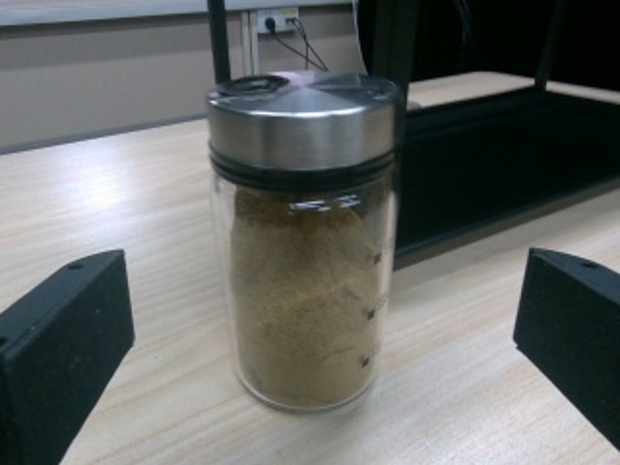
Query: How much distance separates the camera from the spice jar located at (x=303, y=241) in inches?
Result: 5.0
Query: Would you say the spot at pixel (x=495, y=403) is behind the spot at pixel (x=173, y=78), depth-wise, from the camera's view? True or false?
Result: False
Query: I want to know how far the spot at pixel (x=142, y=310) is from the camera. Measure in inches.
Result: 8.4
Query: What distance is the spot at pixel (x=10, y=268) from the camera at in inches?
Result: 9.9
Query: Looking at this photo, is the spot at pixel (x=14, y=119) or the spot at pixel (x=225, y=190) farther from where the picture was taken?
Result: spot at pixel (x=14, y=119)
Query: If I'm looking through this camera, how far away is the spot at pixel (x=159, y=256) in inches?
Result: 10.2
